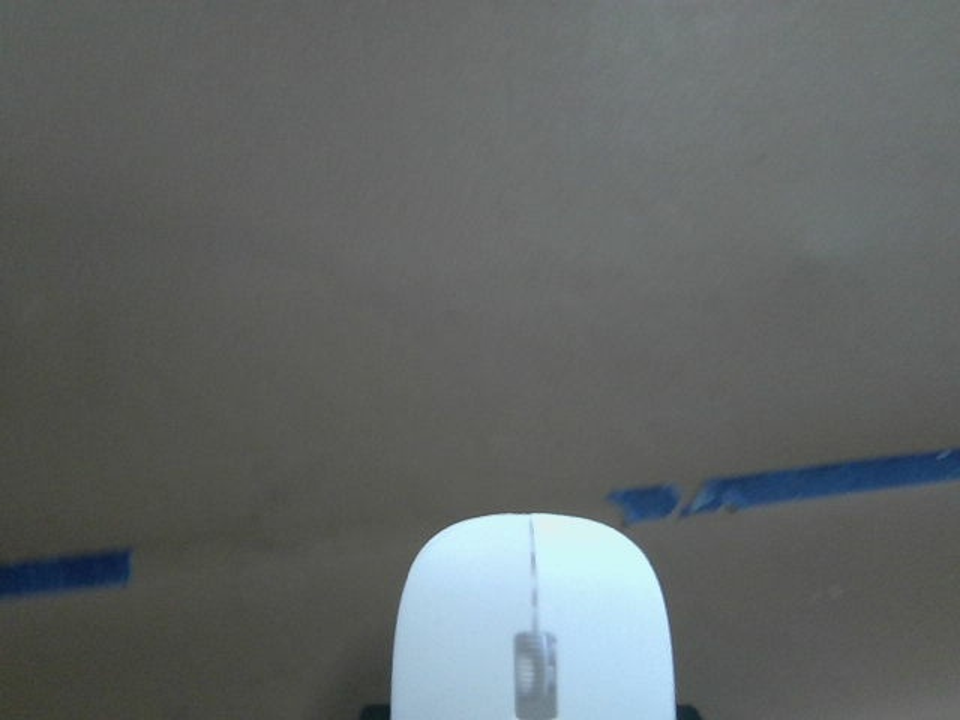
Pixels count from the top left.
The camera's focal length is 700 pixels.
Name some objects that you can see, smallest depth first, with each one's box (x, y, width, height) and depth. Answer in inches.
blue tape strip: [0, 550, 132, 48]; 8.0 in
blue tape strip: [606, 484, 75, 40]; 8.4 in
blue tape strip: [681, 450, 279, 66]; 8.6 in

